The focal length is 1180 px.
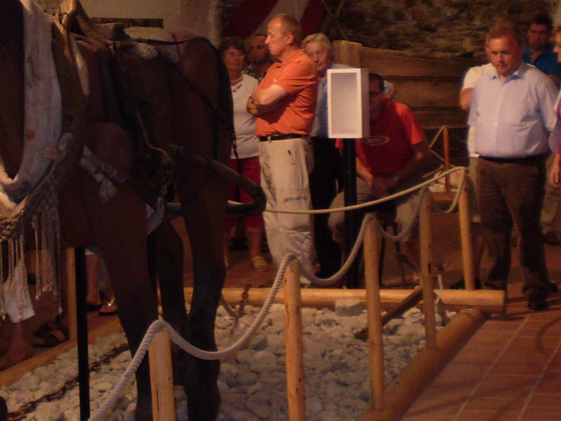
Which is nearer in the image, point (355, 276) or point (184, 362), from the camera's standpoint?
point (184, 362)

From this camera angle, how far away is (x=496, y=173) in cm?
713

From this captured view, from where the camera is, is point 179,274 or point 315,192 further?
point 315,192

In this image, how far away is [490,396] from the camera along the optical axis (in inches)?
214

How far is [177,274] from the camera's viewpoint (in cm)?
499

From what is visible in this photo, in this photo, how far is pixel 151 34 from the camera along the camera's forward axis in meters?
13.9

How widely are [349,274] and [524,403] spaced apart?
7.69 feet

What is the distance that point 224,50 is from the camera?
8549 mm

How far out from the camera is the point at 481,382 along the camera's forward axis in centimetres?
565

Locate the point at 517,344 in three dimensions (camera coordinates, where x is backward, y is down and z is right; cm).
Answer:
(-640, 70, 125)

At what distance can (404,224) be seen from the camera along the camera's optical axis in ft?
24.5

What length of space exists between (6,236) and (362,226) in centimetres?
183

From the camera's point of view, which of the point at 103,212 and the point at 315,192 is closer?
the point at 103,212

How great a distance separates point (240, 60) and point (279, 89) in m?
1.69

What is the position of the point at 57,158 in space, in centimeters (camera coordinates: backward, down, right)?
(-376, -17, -72)

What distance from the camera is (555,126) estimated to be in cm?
699

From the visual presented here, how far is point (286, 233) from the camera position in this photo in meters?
6.96

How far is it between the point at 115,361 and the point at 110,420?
3.67ft

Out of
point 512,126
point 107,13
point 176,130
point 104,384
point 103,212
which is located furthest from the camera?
point 107,13

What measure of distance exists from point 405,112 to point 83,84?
3782 mm

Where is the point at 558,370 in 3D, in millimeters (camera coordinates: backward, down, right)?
(-5835, 763, 1331)

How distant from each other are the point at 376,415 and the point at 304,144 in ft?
7.90

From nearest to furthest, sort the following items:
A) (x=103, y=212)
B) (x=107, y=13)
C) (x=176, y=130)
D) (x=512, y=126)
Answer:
(x=103, y=212)
(x=176, y=130)
(x=512, y=126)
(x=107, y=13)
